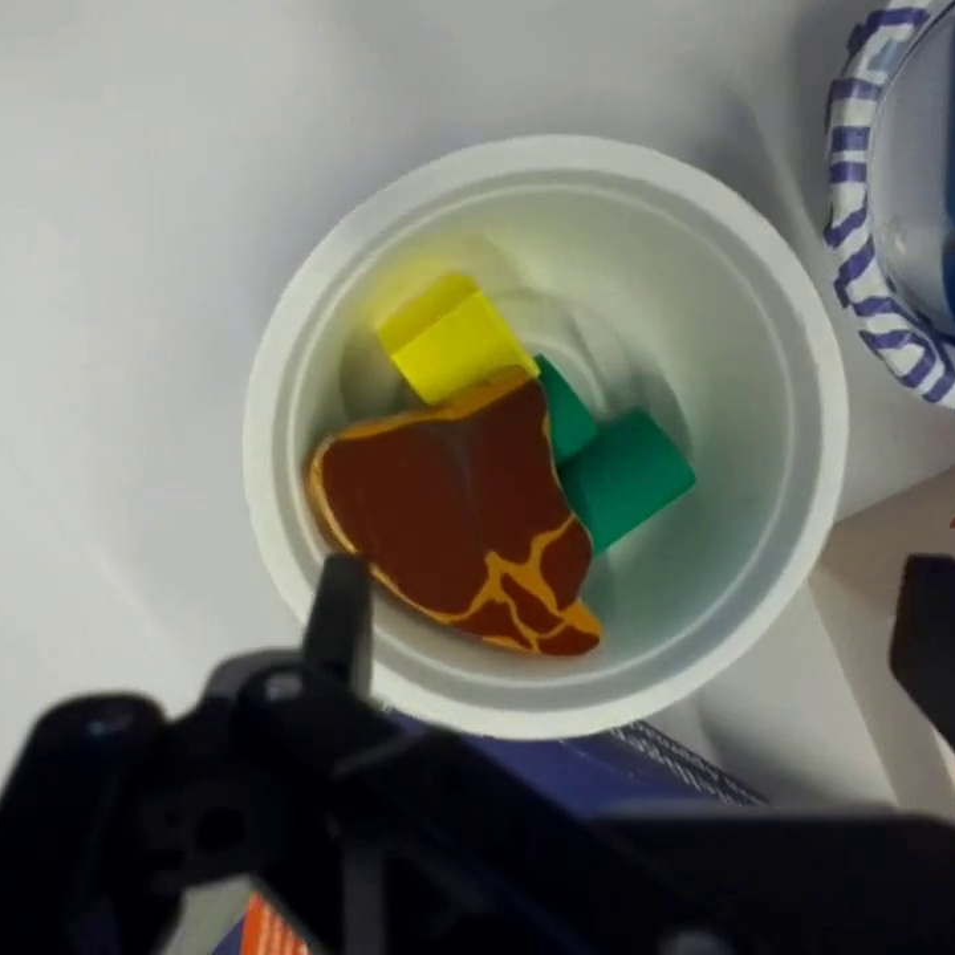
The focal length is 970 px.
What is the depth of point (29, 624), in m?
0.313
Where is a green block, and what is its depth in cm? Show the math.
Pixel: (626, 475)
Opposite edges: (574, 510), (671, 440)
Size in pixels = sqrt((671 - 574)^2 + (510 - 440)^2) = 120 px
True size ≈ 3.4 cm
Distance = focal length * true size / size in pixels = 970 * 3.4 / 120 = 27.5 cm
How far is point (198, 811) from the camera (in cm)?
11.2
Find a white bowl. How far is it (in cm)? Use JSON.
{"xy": [643, 280], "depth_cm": 27.2}
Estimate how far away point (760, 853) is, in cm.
9.0
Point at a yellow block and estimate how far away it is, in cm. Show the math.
Pixel: (448, 340)
Opposite edges: (410, 384), (500, 318)
Size in pixels = sqrt((500 - 410)^2 + (384 - 318)^2) = 112 px
True size ≈ 3.0 cm
Distance = focal length * true size / size in pixels = 970 * 3.0 / 112 = 26.0 cm
